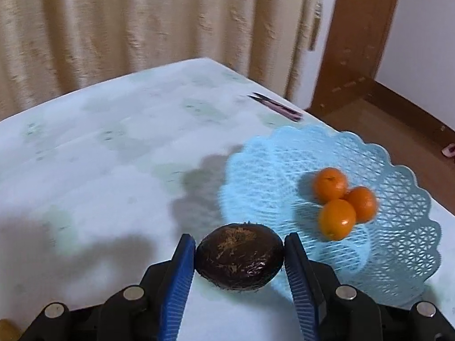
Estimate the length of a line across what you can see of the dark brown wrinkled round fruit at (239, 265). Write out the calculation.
Physical size ≈ 3.1 cm
Edges: (239, 223), (239, 291)
Size in the image = 291 - 223 = 68 px
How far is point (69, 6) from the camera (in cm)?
40.0
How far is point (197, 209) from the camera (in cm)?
27.2
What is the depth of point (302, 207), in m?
0.282
